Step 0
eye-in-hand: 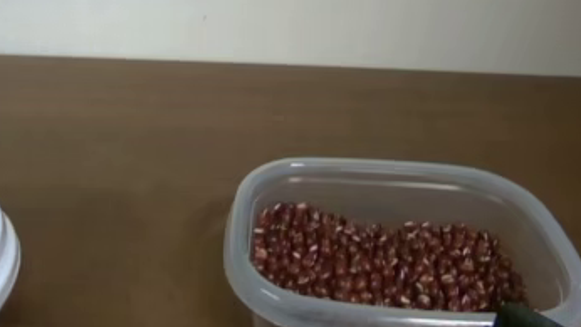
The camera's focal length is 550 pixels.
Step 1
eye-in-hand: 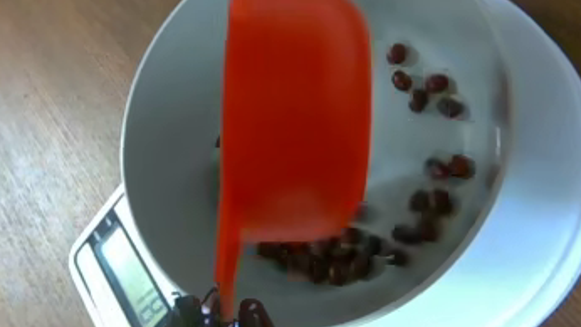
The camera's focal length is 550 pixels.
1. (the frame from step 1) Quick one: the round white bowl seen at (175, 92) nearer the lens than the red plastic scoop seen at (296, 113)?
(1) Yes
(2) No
2
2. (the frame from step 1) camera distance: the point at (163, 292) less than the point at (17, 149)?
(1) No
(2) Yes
2
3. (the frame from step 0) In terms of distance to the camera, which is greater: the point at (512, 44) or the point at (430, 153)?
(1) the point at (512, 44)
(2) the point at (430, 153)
1
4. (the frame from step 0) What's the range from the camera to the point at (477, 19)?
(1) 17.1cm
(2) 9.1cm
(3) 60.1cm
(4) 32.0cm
3
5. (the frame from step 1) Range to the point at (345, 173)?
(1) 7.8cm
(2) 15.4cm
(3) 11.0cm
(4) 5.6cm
3
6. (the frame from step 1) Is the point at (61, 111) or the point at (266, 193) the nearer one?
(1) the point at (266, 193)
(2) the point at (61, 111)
1
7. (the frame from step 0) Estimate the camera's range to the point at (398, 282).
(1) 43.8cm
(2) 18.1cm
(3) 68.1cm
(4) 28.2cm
4
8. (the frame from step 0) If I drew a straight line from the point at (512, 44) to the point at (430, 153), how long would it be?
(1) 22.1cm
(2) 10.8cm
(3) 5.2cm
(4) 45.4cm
1
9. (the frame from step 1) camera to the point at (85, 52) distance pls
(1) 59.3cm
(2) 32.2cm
2
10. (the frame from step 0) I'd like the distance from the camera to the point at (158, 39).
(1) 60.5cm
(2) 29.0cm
1
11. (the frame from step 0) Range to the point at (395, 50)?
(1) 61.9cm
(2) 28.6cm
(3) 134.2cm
1
